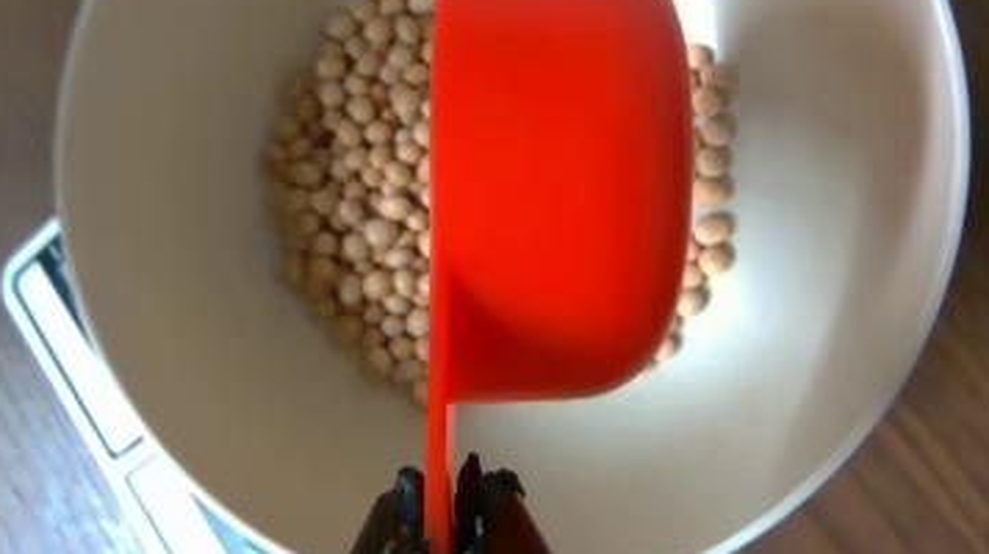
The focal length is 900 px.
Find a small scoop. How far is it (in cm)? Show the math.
Position in the image: (560, 126)
Edges: (432, 242), (682, 248)
Size in pixels = √((682 − 432)² + (248 − 242)²) = 250 px
True size ≈ 2.7 cm
Depth = focal length × true size ÷ size in pixels = 900 × 2.7 ÷ 250 = 9.7 cm
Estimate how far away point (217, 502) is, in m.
0.173
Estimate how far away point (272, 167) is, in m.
0.225
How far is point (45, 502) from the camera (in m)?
0.296
